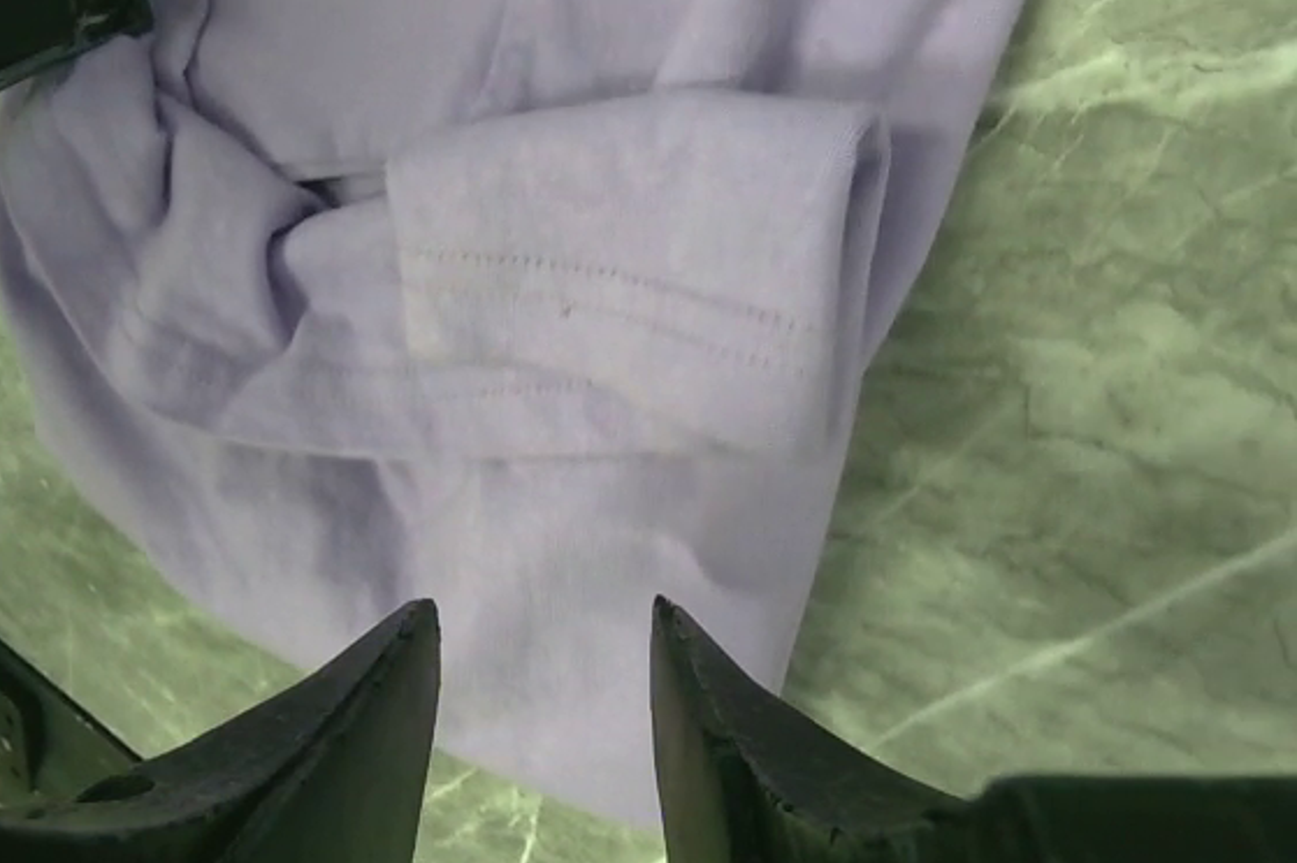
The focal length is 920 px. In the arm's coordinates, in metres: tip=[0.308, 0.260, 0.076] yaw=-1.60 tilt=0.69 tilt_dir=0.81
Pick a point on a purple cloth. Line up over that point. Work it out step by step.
Purple cloth: at (474, 284)
Spot straight below the gripper: (648, 535)
Gap right in the picture ≈ -0.030 m
Gap up in the picture ≈ 0.048 m
Picture right, in the arm's axes = (cos(yaw), sin(yaw)) = (cos(-1.60), sin(-1.60)) = (-0.029, -1.000)
Picture up, in the arm's axes = (-sin(yaw), cos(yaw)) = (1.000, -0.029)
Move = gap right × picture right + gap up × picture up = -0.030 × (-0.029, -1.000) + 0.048 × (1.000, -0.029) = (0.049, 0.029) m
Goal = tip + move = (0.308, 0.260) + (0.049, 0.029) = (0.357, 0.289) m
Distance to move = √(0.049² + 0.029²) = 0.057 m
Lined up already (within 0.02 m)? 0.057 ≥ 0.02, so no
